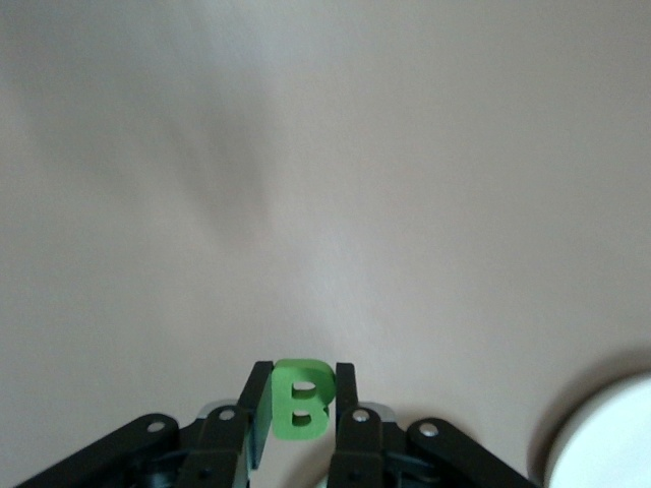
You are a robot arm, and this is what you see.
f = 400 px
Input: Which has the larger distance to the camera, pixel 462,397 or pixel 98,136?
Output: pixel 462,397
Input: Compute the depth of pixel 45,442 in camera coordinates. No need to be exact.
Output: 27 centimetres
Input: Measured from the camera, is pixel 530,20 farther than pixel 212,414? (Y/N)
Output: Y
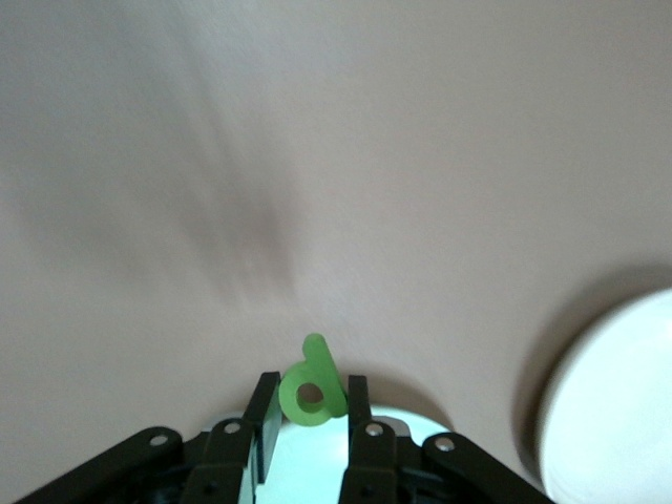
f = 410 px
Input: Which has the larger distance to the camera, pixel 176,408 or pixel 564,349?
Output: pixel 564,349
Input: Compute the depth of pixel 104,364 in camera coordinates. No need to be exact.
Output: 22 centimetres
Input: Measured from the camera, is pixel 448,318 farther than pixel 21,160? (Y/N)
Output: Y
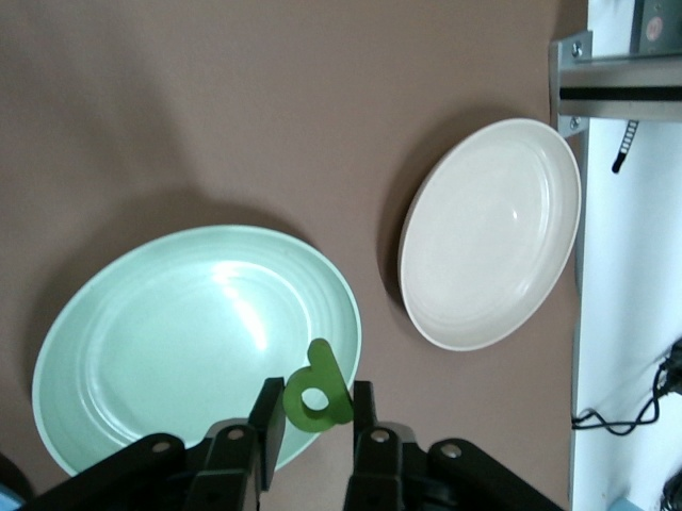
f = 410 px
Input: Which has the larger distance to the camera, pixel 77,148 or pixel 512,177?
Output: pixel 512,177
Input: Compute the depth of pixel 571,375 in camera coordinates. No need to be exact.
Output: 53 centimetres
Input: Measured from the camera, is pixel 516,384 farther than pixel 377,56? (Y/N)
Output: Y
